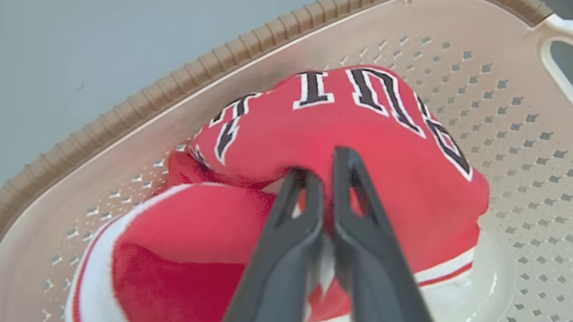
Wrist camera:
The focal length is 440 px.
| camera range to pixel x=9, y=26 (inches) | 12.6 |
| pixel x=17, y=154 compared to pixel x=158, y=221, nearer | pixel x=158, y=221 |
| depth order pixel x=435, y=73 vs pixel x=54, y=208 - farther | pixel x=435, y=73 |
| pixel x=270, y=64 range from camera (inches) | 7.6 |
| pixel x=9, y=26 to pixel x=54, y=208 straight line (inches) | 8.5 |
| camera-to-pixel x=151, y=38 distance (inches) | 12.9 |
